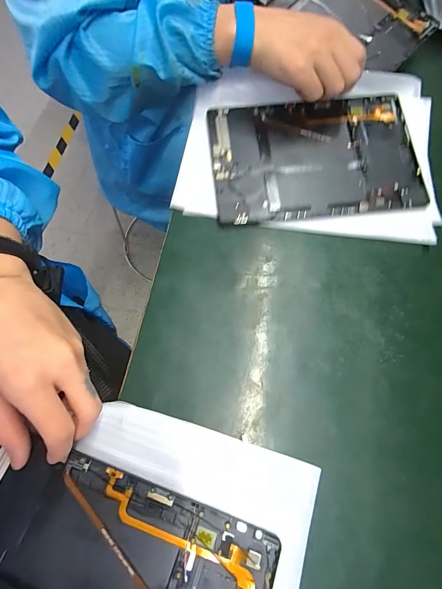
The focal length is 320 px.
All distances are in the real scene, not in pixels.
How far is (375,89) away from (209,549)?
0.510 m

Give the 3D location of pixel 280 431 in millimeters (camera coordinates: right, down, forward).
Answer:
(50, 114, 269)

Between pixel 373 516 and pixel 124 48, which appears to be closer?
pixel 373 516

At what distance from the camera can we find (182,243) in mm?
341

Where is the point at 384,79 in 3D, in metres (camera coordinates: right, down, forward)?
(0.200, -0.263, 0.395)

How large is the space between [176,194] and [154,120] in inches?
10.66

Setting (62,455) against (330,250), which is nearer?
(62,455)

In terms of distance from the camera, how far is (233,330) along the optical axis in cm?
30.4

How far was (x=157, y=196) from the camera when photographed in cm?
68.2

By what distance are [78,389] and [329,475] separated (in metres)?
0.204

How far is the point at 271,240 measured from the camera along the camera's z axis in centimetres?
34.8

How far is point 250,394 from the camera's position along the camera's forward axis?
28.1 cm

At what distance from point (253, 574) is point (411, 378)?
0.202 metres

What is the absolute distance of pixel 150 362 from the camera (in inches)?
11.47

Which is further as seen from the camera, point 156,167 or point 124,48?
point 156,167

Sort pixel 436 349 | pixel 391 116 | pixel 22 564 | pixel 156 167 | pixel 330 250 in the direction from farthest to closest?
pixel 156 167, pixel 391 116, pixel 330 250, pixel 436 349, pixel 22 564

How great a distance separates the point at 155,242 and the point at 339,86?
0.927m

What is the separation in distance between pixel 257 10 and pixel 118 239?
37.63 inches

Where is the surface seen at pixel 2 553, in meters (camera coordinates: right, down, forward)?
(-0.156, 0.185, 0.230)

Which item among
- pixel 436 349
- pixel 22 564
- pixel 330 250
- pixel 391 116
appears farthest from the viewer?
pixel 391 116

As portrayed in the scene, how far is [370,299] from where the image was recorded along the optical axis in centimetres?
32.3

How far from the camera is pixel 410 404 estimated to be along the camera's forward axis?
0.280 m

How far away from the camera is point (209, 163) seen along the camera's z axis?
1.221 ft
